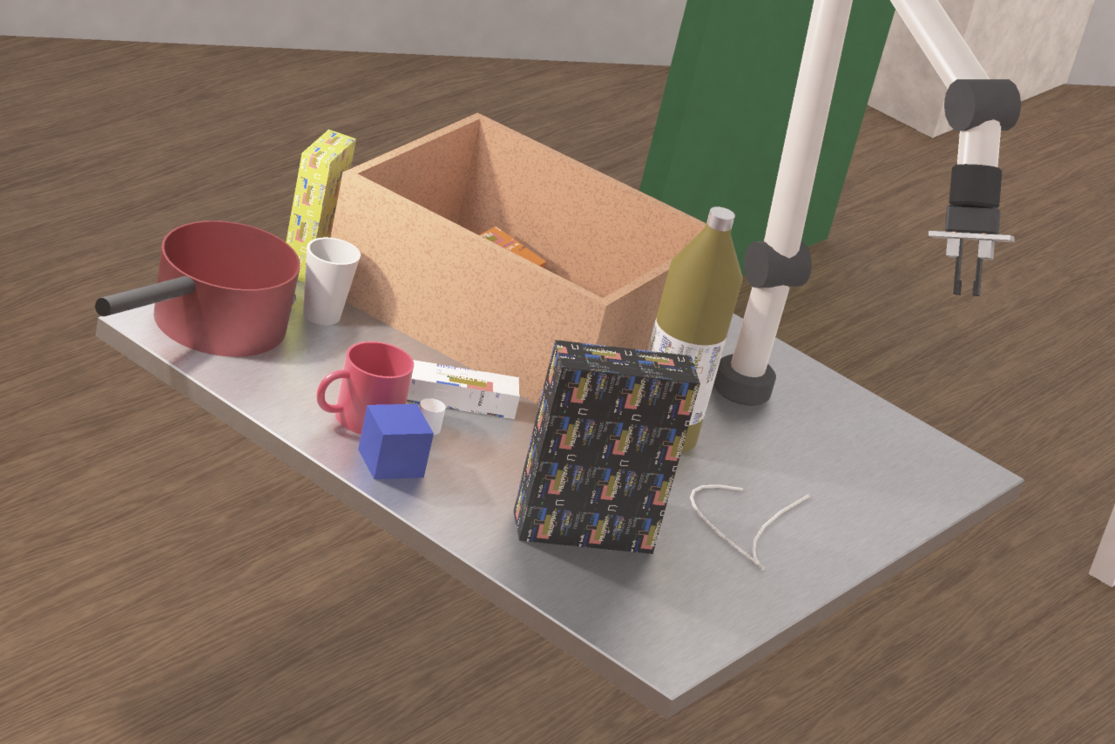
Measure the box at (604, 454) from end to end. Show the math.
Physical span ≈ 24.2 cm
Edge pixels: (582, 546), (630, 348)
Apparent span = √((630 - 582)² + (546 - 348)²) = 204 px
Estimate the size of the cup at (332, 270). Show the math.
Physical span ≈ 10.9 cm
Edge pixels: (329, 324), (334, 238)
Apparent span = √((334 - 329)² + (324 - 238)²) = 86 px
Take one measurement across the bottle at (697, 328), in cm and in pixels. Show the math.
Physical span ≈ 8.5 cm
Edge pixels: (657, 317), (726, 336)
Apparent span = √((726 - 657)² + (336 - 317)²) = 72 px
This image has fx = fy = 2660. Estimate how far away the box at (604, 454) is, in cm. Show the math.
Distance from the camera = focal length × physical span / apparent span = 2660 × 24.2 / 204 = 315.5 cm
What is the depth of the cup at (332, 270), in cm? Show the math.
Distance from the camera = focal length × physical span / apparent span = 2660 × 10.9 / 86 = 337.1 cm
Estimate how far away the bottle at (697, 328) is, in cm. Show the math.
Distance from the camera = focal length × physical span / apparent span = 2660 × 8.5 / 72 = 314.0 cm
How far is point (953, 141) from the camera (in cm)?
599.3
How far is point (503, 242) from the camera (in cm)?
352.2
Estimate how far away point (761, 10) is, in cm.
475.3
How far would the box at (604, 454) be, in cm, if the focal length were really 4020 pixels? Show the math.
Distance from the camera = focal length × physical span / apparent span = 4020 × 24.2 / 204 = 476.9 cm
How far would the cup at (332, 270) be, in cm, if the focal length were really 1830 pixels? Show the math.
Distance from the camera = focal length × physical span / apparent span = 1830 × 10.9 / 86 = 231.9 cm
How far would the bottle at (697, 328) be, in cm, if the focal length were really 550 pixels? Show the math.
Distance from the camera = focal length × physical span / apparent span = 550 × 8.5 / 72 = 64.9 cm
